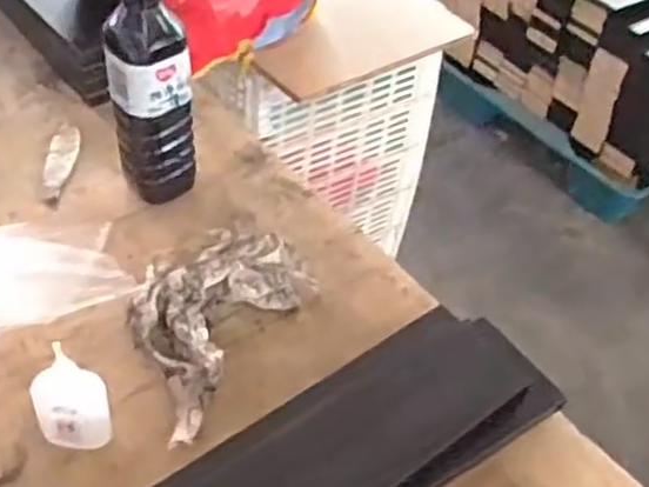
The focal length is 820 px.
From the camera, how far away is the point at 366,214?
4.906 ft

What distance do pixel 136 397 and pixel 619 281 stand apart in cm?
127.0

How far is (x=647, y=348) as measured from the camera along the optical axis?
1538 millimetres

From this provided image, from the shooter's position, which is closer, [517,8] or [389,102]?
[389,102]

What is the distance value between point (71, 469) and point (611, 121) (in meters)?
1.561

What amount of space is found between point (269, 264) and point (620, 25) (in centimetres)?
137.9

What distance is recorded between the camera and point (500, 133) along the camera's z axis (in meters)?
2.062

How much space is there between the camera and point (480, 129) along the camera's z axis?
2.093 m

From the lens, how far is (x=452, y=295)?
168.9cm

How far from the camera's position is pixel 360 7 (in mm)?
1416

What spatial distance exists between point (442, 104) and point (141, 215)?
1526 mm

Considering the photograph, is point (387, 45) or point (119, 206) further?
point (387, 45)

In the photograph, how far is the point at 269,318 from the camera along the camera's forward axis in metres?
0.647

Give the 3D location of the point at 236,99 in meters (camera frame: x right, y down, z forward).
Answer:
(-0.129, -0.212, 1.203)

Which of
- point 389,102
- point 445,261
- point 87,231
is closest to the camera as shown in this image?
point 87,231

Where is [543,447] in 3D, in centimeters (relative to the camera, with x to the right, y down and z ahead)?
(15.4, 14.4, 58.1)

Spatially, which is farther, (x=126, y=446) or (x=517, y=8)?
(x=517, y=8)

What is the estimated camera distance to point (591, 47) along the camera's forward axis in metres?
1.773

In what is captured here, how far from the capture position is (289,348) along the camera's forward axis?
0.626 m

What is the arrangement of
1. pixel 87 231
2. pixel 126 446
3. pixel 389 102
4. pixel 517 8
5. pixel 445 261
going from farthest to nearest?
pixel 517 8, pixel 445 261, pixel 389 102, pixel 87 231, pixel 126 446

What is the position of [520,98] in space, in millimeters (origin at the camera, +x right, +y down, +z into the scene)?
(466, -346, 1964)

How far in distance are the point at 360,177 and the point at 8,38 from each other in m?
0.672

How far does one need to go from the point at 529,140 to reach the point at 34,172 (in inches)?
58.09
